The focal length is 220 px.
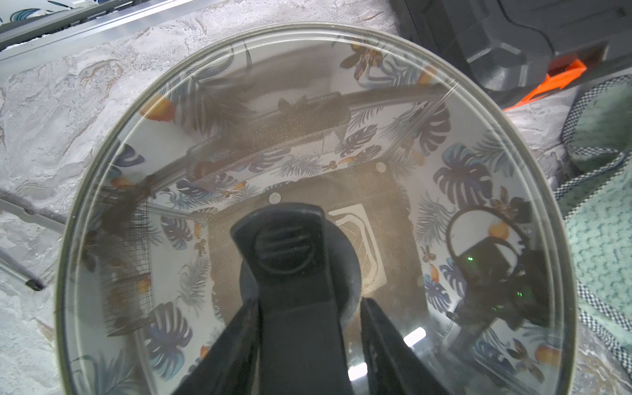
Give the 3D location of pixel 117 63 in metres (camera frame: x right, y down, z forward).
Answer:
(-0.230, -0.137, 0.260)

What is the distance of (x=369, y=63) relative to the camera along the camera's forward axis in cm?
14.9

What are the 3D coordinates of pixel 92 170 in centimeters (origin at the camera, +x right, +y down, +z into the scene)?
(-13.9, -1.0, 13.9)

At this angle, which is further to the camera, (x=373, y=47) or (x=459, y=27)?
(x=459, y=27)

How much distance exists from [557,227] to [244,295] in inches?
6.90

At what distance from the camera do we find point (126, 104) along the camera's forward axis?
0.25 metres

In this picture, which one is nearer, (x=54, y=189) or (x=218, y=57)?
(x=218, y=57)

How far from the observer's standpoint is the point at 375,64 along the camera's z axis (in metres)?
0.15

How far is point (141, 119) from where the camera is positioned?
0.468ft

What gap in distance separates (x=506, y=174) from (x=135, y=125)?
0.24 m

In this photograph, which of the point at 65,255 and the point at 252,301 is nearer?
the point at 252,301

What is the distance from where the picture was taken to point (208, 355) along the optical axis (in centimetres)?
6.6

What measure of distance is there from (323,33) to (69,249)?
0.20m

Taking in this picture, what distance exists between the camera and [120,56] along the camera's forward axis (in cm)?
26.1

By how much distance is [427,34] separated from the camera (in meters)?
0.20

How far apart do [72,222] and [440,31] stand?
299 mm

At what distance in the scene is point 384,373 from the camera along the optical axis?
0.07 meters
